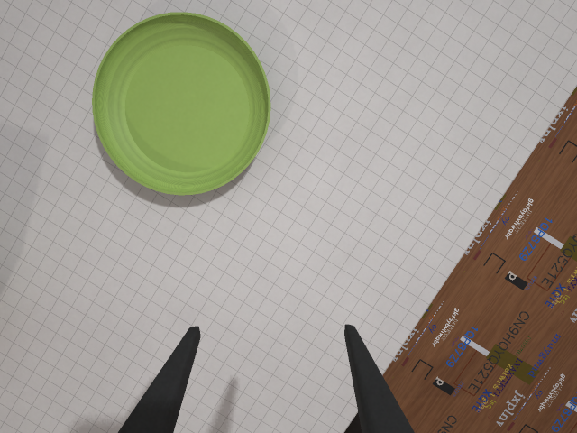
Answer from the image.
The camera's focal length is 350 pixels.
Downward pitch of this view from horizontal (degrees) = 86
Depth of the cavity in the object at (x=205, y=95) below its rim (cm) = 1.7
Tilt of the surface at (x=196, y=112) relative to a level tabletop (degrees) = 0
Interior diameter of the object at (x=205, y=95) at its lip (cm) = 15.3
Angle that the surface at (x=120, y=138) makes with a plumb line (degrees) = 59
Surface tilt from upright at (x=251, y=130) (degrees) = 63
